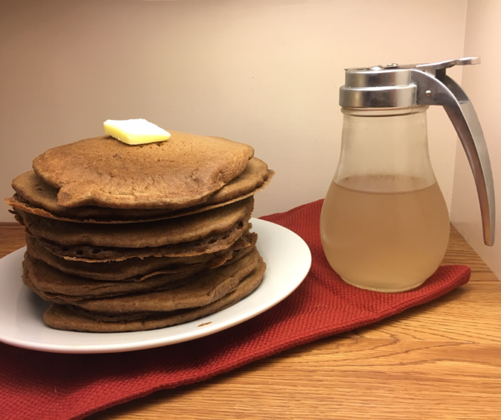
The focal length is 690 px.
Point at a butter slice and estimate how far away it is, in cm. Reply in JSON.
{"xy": [135, 131], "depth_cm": 43.3}
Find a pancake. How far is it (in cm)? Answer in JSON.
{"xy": [50, 209], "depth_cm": 38.2}
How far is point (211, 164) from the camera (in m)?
0.407
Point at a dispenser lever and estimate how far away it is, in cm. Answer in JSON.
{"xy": [463, 130], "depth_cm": 41.2}
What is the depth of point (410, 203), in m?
0.435
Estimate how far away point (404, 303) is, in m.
0.438
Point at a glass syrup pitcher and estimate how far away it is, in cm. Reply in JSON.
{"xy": [396, 177], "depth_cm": 43.9}
